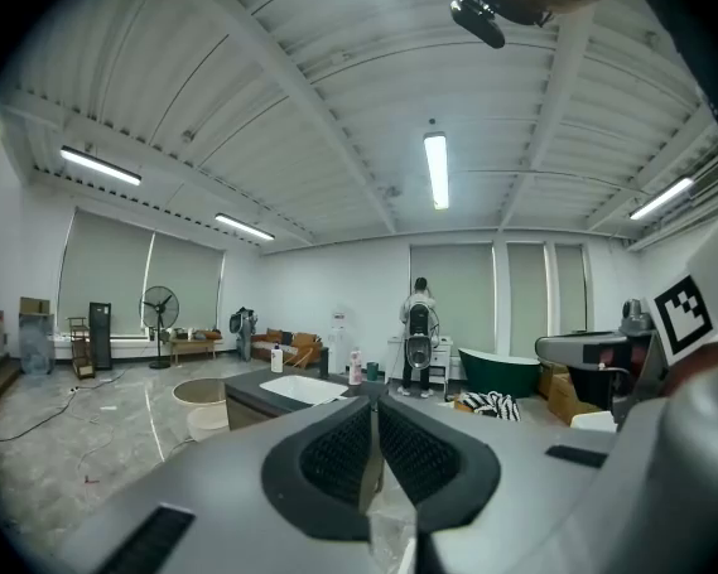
**Question:** Quick one: depth of the point at (380,189)?
[A] 8.1 feet
[B] 16.8 feet
[C] 34.9 feet
**Answer:** [A]

**Question:** Depth to the point at (488,255), please.
[A] 19.0 feet
[B] 9.6 feet
[C] 4.9 feet
**Answer:** [B]

**Question:** distance camera the point at (434,290)
[A] 10.5 feet
[B] 21.1 feet
**Answer:** [A]

**Question:** The point at (468,361) — depth?
[A] 7.7 feet
[B] 4.5 feet
[C] 23.0 feet
[D] 13.3 feet
**Answer:** [A]

